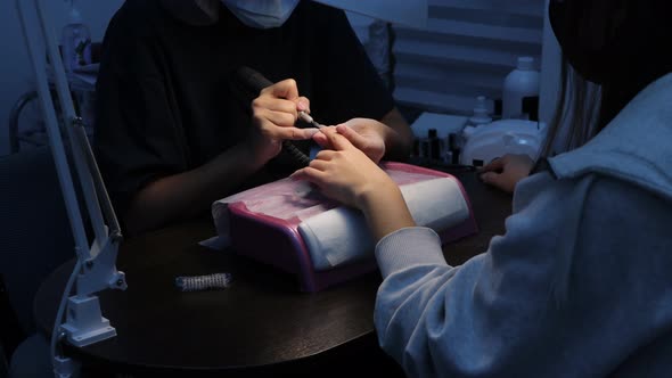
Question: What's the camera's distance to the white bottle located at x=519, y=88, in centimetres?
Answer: Roughly 244.7cm.

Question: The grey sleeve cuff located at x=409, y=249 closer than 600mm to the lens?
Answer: No.

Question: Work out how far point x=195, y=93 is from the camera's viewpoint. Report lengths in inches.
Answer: Roughly 77.7in.

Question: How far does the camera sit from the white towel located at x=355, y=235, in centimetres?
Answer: Roughly 154.5cm.

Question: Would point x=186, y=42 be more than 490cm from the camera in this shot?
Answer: No.

